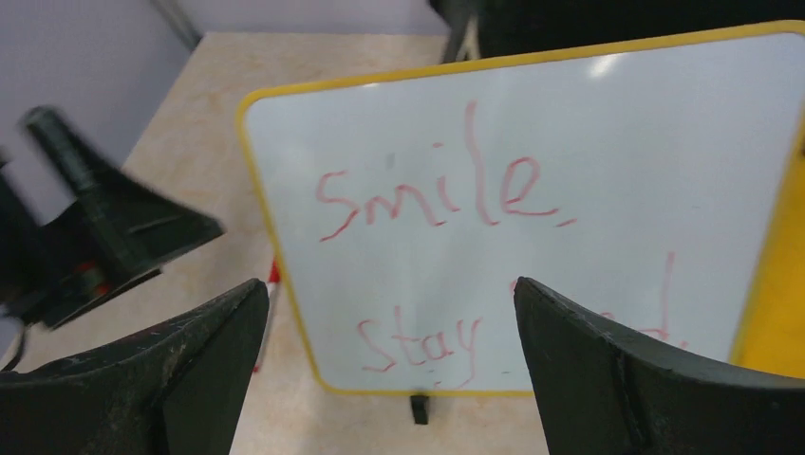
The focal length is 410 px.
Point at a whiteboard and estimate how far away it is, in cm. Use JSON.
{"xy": [574, 168], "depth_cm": 26.3}
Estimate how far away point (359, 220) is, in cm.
30.0
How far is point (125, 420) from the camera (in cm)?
7.2
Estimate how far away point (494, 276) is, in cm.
30.7
